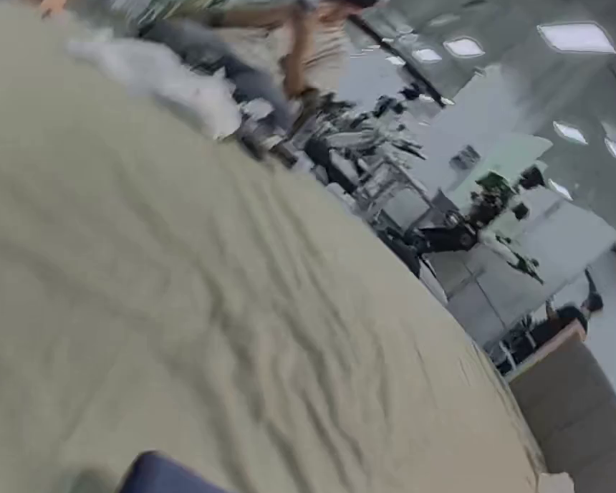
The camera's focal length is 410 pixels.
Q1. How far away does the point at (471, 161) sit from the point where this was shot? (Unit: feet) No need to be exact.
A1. Roughly 20 ft.

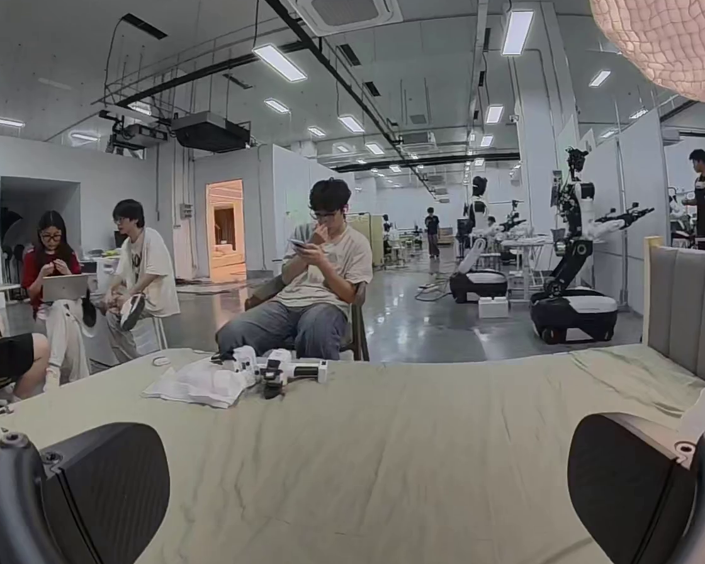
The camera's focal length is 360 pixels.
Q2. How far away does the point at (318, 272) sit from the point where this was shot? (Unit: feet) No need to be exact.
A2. Roughly 6 ft.

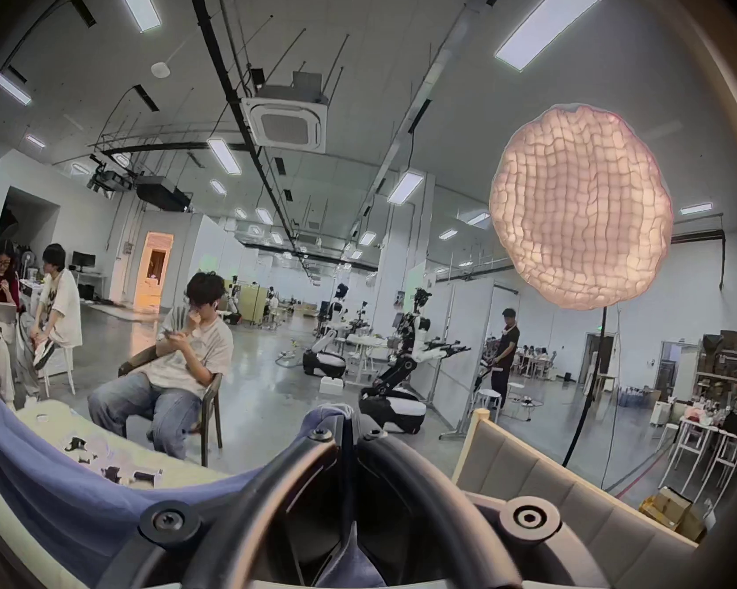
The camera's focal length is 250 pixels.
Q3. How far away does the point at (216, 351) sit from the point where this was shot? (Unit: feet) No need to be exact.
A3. Roughly 4 ft.

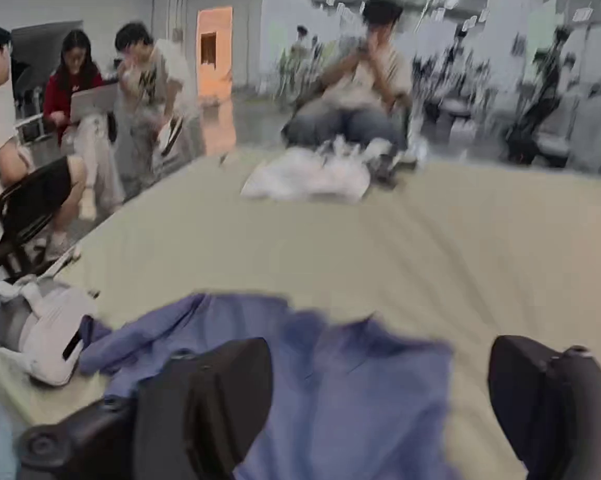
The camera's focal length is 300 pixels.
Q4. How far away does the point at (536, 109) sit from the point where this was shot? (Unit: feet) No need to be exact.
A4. Roughly 6 ft.

